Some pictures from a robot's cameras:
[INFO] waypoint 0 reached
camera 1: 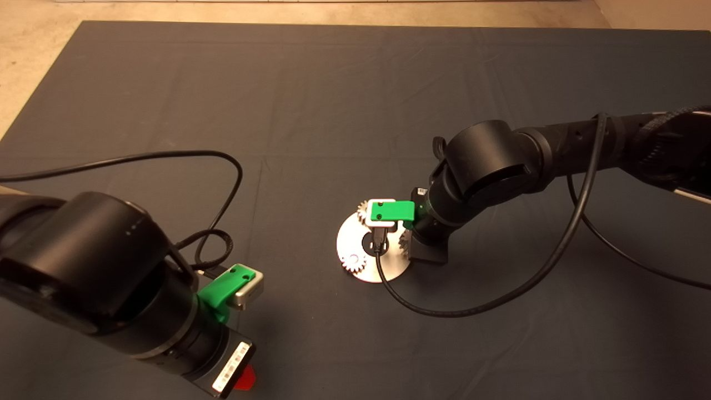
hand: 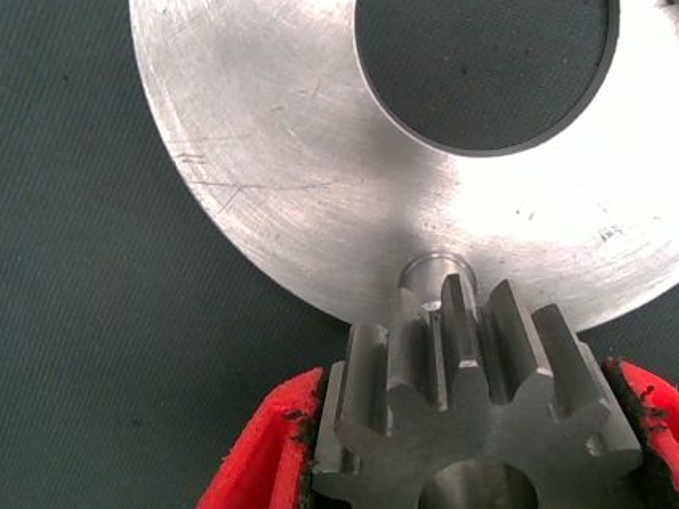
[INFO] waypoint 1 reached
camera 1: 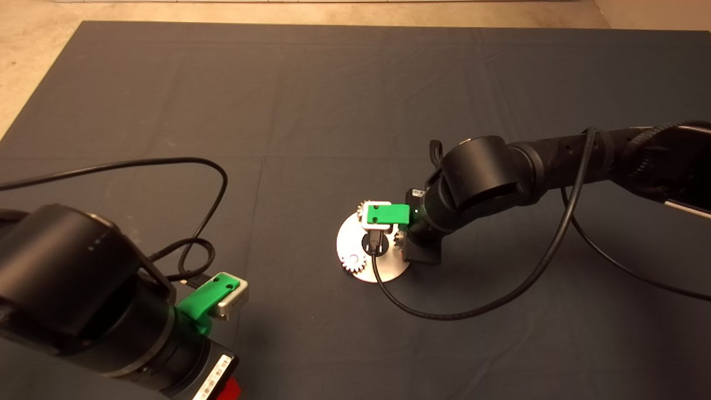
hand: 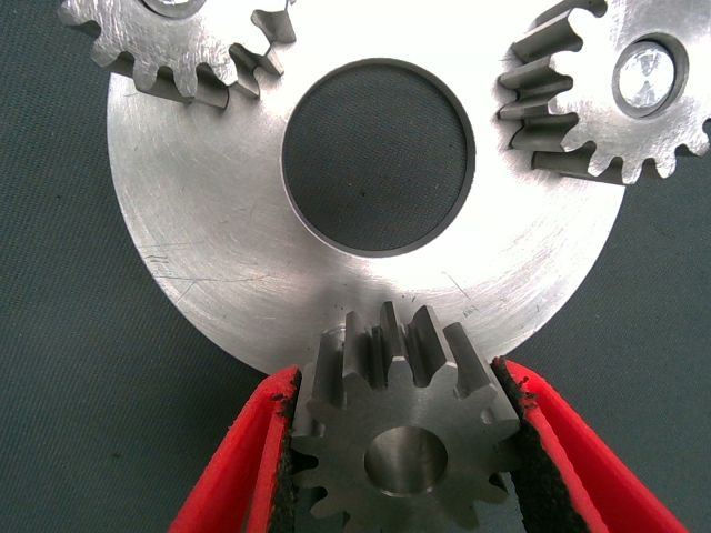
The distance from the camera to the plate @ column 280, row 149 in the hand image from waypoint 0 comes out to 13 centimeters.
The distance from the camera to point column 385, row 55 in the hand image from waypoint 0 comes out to 12 centimeters.
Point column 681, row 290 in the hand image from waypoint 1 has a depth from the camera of 13 centimeters.
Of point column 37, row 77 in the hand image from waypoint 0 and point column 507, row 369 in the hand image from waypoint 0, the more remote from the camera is point column 37, row 77 in the hand image from waypoint 0.
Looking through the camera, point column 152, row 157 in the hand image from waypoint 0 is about 14 centimeters away.
